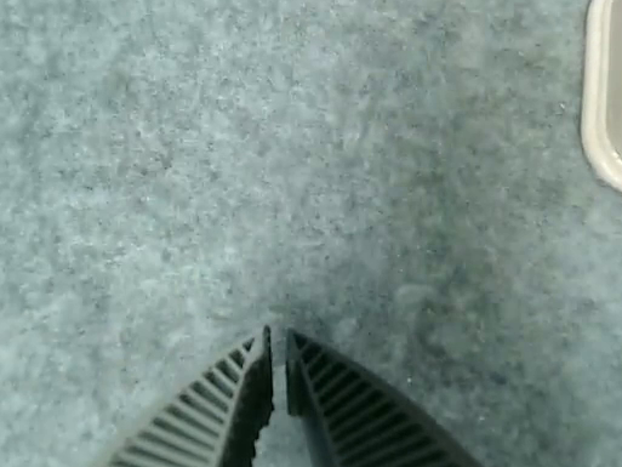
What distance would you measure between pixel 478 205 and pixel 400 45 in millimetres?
45

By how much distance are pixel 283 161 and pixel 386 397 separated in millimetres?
63

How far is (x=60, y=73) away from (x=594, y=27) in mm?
134

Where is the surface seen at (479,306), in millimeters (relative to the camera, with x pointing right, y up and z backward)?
(40, -17, -129)

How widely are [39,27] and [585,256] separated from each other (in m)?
0.14

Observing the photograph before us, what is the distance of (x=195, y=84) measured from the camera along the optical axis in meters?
0.14

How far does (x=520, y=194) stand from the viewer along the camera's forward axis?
13.5 cm

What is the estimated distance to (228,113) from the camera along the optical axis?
0.441 ft

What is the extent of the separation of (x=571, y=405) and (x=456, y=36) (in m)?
0.10

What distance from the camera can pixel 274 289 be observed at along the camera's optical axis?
0.13m

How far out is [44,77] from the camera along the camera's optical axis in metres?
0.13

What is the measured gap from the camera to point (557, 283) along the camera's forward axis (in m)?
0.13

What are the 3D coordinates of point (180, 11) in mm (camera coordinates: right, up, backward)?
(-32, 55, -139)

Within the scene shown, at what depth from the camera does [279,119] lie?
5.31 inches

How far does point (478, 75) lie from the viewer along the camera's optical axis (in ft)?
0.46

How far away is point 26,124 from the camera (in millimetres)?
132

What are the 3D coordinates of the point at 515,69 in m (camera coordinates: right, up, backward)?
(0.053, 0.042, -0.141)
